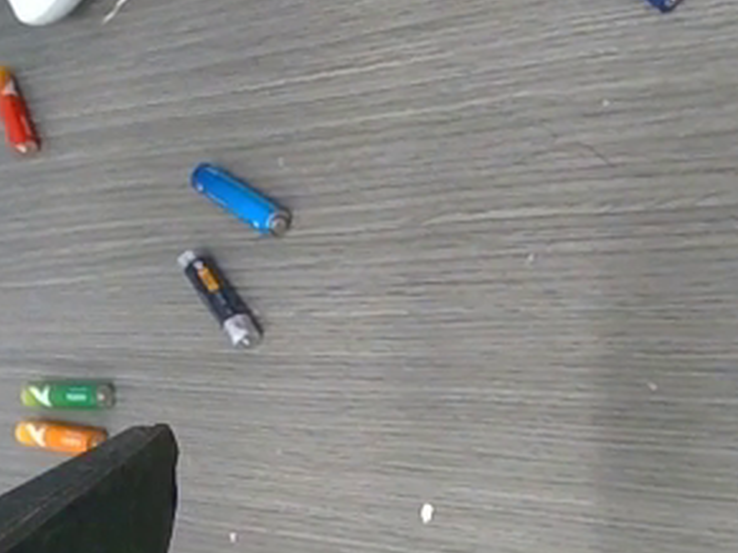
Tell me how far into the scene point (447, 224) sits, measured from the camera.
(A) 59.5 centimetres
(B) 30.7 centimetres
B
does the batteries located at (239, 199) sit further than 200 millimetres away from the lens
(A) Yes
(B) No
A
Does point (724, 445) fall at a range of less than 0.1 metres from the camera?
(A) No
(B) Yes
A
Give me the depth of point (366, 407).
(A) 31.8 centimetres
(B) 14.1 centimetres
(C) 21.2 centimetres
A
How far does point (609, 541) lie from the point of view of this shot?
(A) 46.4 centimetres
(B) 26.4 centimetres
B
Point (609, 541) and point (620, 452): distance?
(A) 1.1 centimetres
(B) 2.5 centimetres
B
